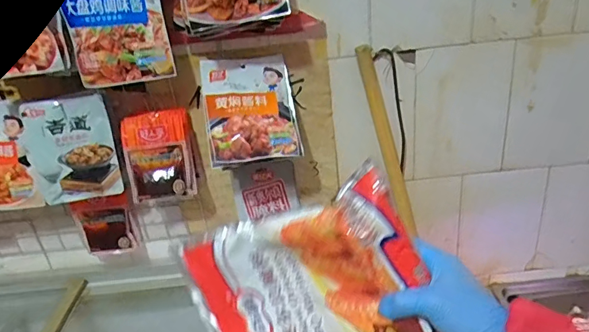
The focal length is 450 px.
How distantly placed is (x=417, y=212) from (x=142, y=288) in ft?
2.25

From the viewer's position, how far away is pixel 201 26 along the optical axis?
0.73 meters

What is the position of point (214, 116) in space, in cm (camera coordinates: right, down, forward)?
(-14.4, -8.9, 80.9)

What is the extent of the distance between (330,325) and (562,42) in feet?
2.59

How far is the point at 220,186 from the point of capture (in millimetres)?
990

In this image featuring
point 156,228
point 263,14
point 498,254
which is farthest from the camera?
point 498,254

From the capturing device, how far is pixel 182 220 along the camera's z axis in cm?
103.0

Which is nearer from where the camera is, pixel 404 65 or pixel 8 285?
pixel 404 65

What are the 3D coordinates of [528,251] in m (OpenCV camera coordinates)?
(0.630, 0.231, 1.206)

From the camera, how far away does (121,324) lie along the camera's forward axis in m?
1.05

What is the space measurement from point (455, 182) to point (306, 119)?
0.38 metres

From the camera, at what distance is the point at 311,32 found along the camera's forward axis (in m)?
0.84

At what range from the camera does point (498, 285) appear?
129.0 cm

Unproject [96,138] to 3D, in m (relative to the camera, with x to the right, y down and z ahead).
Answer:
(-0.381, -0.054, 0.862)

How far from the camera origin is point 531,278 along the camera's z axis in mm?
1249

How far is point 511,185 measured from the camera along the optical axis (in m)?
1.04

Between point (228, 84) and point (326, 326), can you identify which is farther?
point (228, 84)

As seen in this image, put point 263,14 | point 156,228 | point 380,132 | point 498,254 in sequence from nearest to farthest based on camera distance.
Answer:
point 263,14, point 380,132, point 156,228, point 498,254

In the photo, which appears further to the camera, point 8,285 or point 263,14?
point 8,285

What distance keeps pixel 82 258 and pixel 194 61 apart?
56.2 centimetres

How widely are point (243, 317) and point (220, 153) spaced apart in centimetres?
34.5

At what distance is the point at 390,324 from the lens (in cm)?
44.2

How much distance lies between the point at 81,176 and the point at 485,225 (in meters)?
0.96
